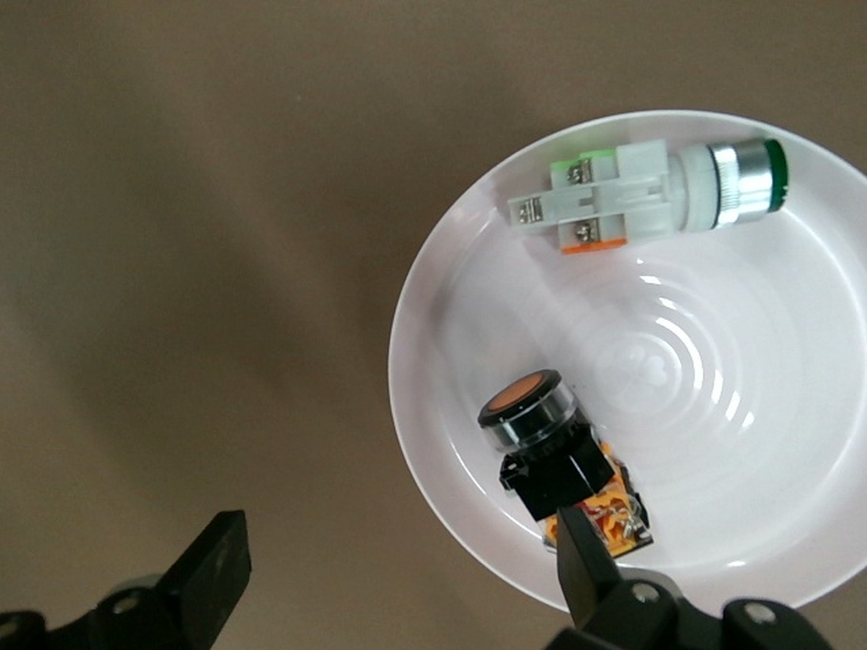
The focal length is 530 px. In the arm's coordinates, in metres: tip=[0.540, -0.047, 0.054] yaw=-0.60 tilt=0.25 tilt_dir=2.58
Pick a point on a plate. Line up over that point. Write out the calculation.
Plate: pixel (434, 448)
Going straight down, the gripper lands at: (438, 460)
Gap right in the image ≈ -0.003 m
Gap up in the image ≈ 0.004 m
Image right, in the arm's axes = (cos(yaw), sin(yaw)) = (cos(-0.60), sin(-0.60)) = (0.825, -0.565)
Image up, in the arm's axes = (-sin(yaw), cos(yaw)) = (0.565, 0.825)
Move = gap right × image right + gap up × image up = -0.003 × (0.825, -0.565) + 0.004 × (0.565, 0.825) = (0.000, 0.005) m
New position = tip + move = (0.540, -0.047) + (0.000, 0.005) = (0.540, -0.042) m
Length of the move = √(0.000² + 0.005²) = 0.005 m
Lined up already (within 0.02 m)? 0.005 < 0.02, so yes
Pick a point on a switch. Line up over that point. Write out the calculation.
Switch: pixel (558, 462)
Going straight down, the gripper lands at: (438, 460)
Gap right in the image ≈ 0.047 m
Gap up in the image ≈ 0.009 m
Image right, in the arm's axes = (cos(yaw), sin(yaw)) = (cos(-0.60), sin(-0.60)) = (0.825, -0.565)
Image up, in the arm's axes = (-sin(yaw), cos(yaw)) = (0.565, 0.825)
Move = gap right × image right + gap up × image up = 0.047 × (0.825, -0.565) + 0.009 × (0.565, 0.825) = (0.044, -0.019) m
New position = tip + move = (0.540, -0.047) + (0.044, -0.019) = (0.584, -0.066) m
Length of the move = √(0.044² + (-0.019)²) = 0.048 m
Lined up already (within 0.02 m)? 0.048 ≥ 0.02, so no
